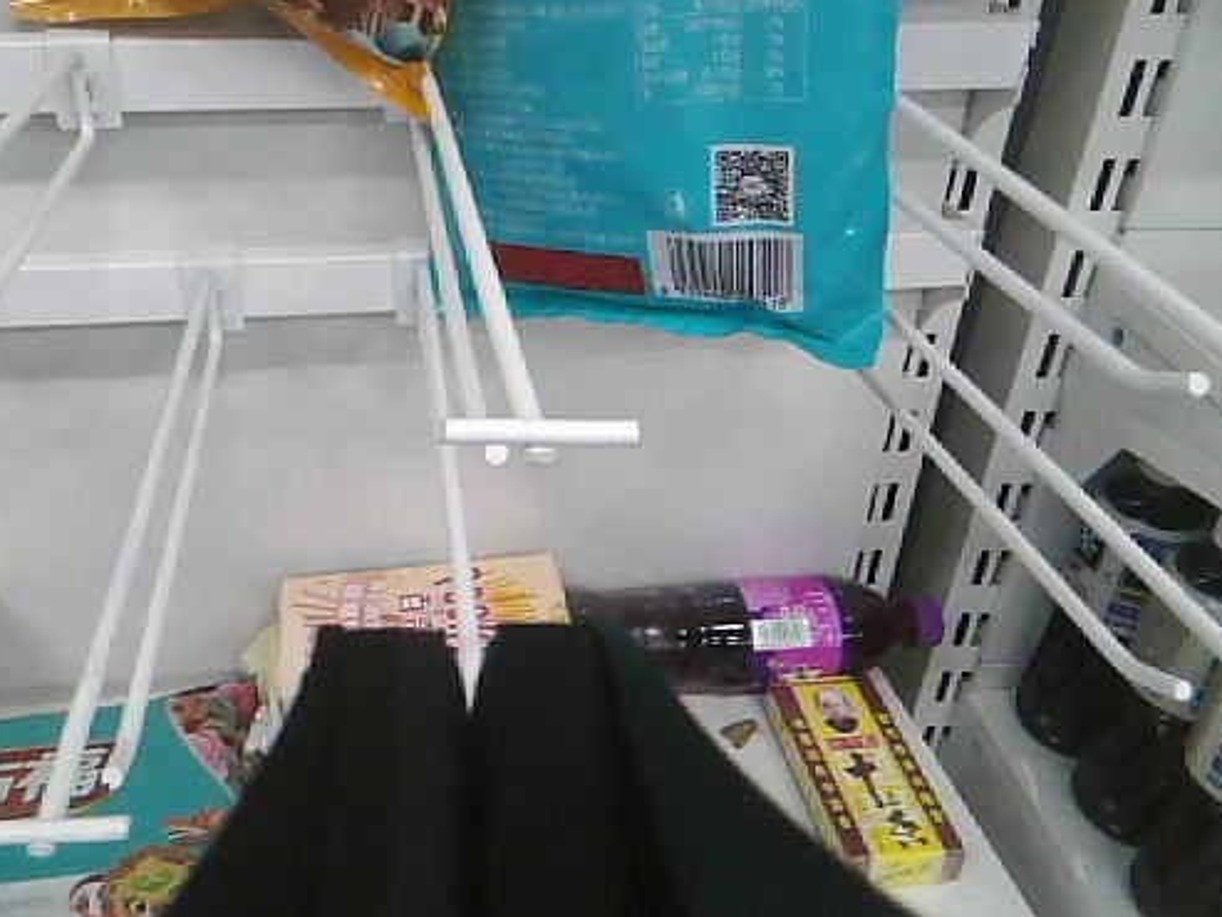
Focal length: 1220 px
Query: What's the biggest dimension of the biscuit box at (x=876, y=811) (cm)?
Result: 11.9cm.
